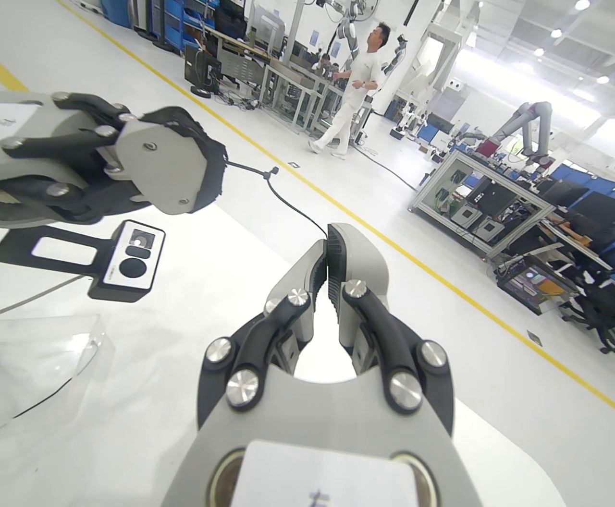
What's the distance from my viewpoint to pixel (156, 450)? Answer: 0.22 metres.
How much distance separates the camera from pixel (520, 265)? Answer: 2.41 metres.
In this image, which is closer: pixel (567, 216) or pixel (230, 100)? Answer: Pixel (567, 216).
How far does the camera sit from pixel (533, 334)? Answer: 2.00 metres.
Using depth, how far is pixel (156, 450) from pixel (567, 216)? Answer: 3.59 metres.
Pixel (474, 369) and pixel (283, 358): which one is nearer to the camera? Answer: Pixel (283, 358).
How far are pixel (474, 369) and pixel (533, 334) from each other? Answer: 1.13 metres.
